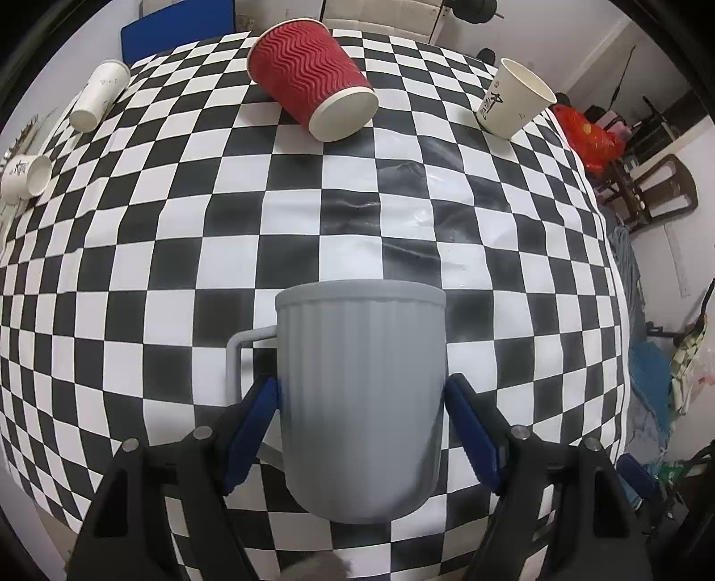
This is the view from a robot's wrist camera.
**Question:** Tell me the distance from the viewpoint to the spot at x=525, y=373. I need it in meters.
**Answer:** approx. 0.193 meters

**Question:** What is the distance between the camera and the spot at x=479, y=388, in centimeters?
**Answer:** approx. 18.4 centimeters

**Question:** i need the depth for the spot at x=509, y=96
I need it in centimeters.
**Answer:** approx. 19.2 centimeters

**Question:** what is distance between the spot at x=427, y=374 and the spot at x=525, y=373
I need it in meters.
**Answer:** approx. 0.153 meters

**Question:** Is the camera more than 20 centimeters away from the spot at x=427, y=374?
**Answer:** no

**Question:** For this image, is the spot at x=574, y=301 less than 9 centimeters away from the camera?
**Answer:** no

